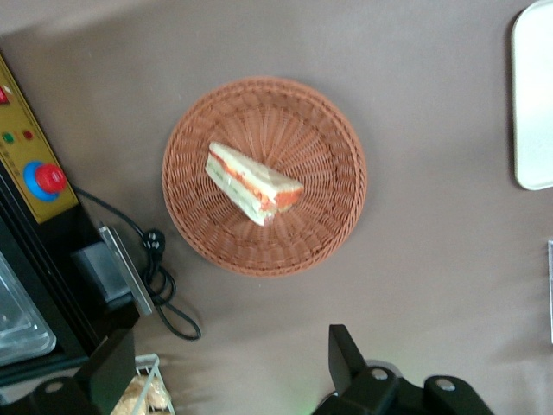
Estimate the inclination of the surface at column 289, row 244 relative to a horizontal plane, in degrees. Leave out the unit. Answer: 30
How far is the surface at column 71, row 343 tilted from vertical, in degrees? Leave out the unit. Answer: 89
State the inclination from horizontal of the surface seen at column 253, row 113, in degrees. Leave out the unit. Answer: 36
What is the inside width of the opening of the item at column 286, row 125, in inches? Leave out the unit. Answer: 10.7
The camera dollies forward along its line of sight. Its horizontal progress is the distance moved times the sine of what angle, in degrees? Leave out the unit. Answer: 16
